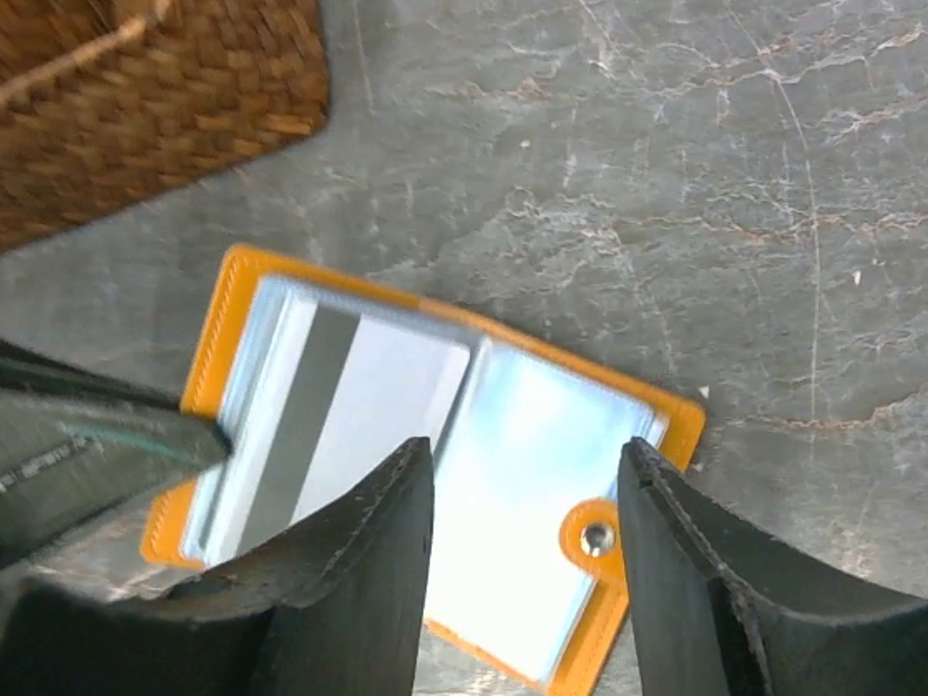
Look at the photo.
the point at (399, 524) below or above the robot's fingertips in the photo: below
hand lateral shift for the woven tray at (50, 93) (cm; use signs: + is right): -15.8
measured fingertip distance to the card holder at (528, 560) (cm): 7.8
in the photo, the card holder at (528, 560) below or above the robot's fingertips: below
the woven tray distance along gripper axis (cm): 13.8
